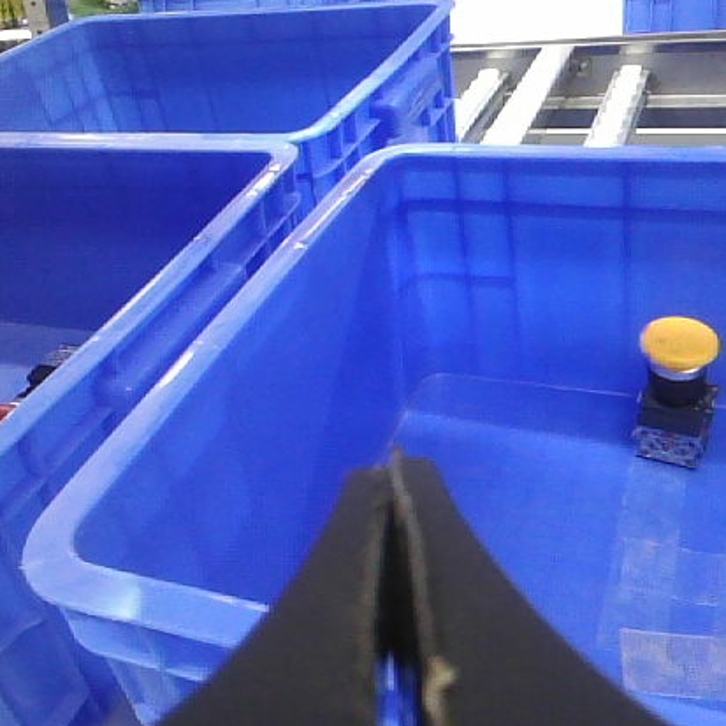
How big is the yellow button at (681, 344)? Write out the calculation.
True size ≈ 3.7 cm
Edges: (640, 344), (719, 344)
Apparent size = 719 - 640 = 79 px
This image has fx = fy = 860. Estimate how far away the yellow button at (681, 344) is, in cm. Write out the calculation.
Distance = focal length · true size / apparent size = 860 · 3.7 / 79 = 40.3 cm
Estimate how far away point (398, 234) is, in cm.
48.4
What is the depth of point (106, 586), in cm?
23.5
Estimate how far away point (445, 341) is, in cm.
52.7
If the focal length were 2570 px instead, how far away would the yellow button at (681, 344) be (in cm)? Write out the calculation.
Distance = focal length · true size / apparent size = 2570 · 3.7 / 79 = 120.4 cm
